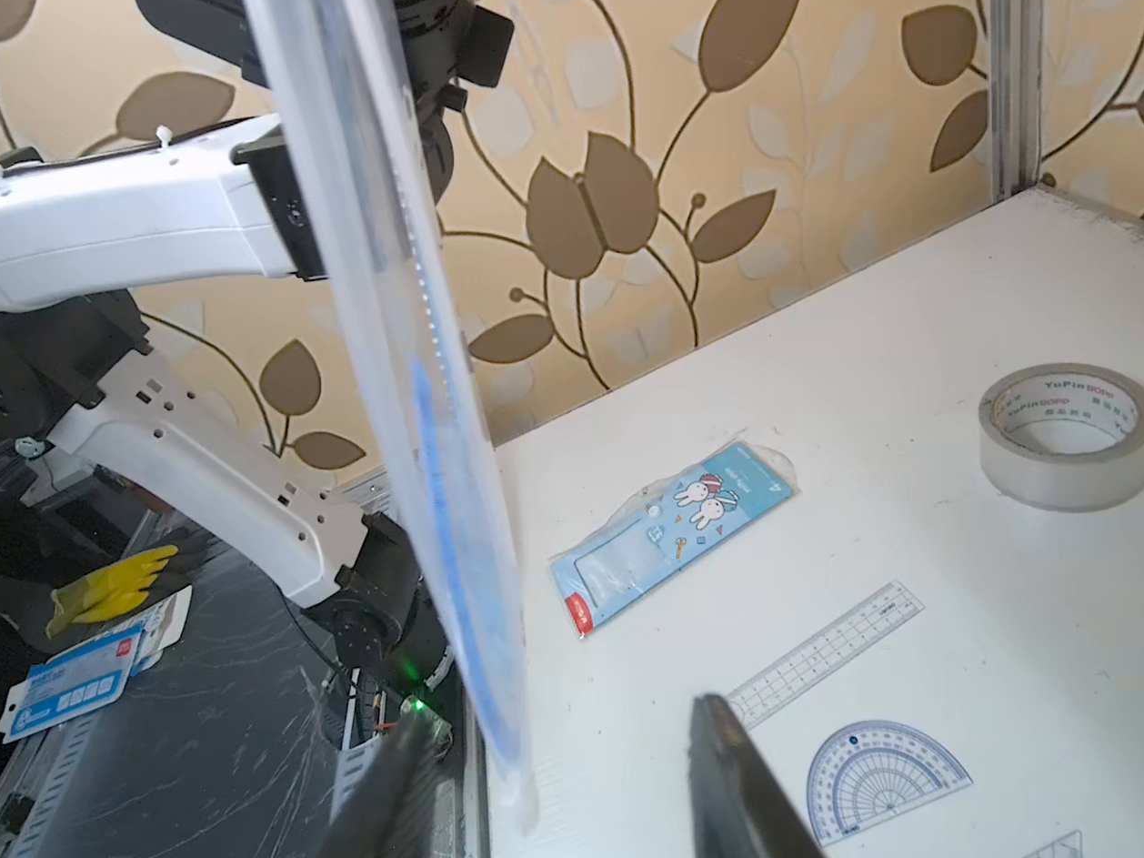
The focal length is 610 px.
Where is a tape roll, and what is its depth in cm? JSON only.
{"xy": [1046, 393], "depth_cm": 45.4}
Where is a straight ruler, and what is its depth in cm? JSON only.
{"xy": [882, 613], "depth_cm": 42.1}
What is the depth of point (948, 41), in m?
0.66
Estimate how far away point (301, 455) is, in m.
0.83
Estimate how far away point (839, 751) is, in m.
0.38
